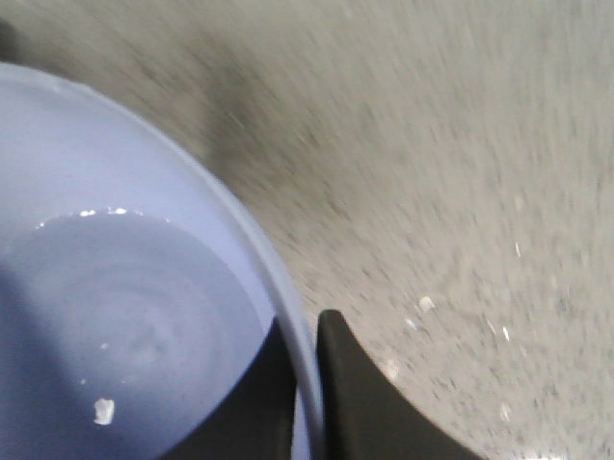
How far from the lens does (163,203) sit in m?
0.14

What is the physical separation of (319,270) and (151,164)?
0.12m

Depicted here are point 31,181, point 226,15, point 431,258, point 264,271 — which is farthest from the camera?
point 226,15

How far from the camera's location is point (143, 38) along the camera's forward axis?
0.26 meters

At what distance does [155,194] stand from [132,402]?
6.5cm

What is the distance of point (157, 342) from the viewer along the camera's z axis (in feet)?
0.48

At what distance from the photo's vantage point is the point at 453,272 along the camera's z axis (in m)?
0.23

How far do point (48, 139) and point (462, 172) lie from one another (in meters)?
0.18

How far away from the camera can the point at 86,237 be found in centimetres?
14.2

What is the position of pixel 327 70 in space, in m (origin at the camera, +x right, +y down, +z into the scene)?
(0.010, -0.083, 0.243)

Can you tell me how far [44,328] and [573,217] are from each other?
223mm

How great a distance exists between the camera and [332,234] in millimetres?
235

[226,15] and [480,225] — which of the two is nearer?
[480,225]

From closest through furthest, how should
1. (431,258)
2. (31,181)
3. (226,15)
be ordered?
(31,181)
(431,258)
(226,15)

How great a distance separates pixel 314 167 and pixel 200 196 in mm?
113

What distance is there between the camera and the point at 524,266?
225 mm

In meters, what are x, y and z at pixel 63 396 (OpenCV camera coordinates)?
(-0.075, 0.051, 0.148)

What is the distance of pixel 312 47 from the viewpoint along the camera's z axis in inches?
9.64

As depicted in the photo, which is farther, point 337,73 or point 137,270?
point 337,73

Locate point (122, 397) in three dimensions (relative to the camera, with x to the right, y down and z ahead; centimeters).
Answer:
(-5.6, 5.1, 14.7)

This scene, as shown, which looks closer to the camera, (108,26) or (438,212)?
(438,212)

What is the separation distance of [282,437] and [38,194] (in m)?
0.11

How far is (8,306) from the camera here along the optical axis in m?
0.14
